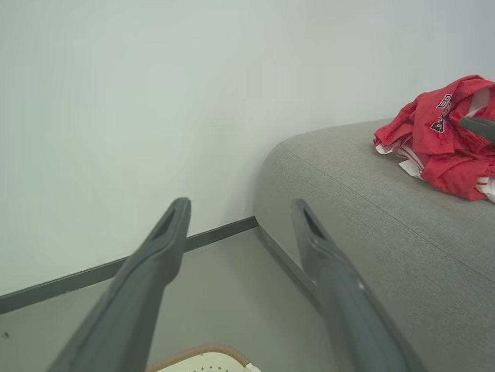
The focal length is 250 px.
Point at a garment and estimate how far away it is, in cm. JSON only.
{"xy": [456, 160], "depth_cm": 39.1}
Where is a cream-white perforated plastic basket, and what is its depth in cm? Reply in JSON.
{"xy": [213, 357], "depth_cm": 38.6}
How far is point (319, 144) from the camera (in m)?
0.554
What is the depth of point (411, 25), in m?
0.700
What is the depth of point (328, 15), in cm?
56.2
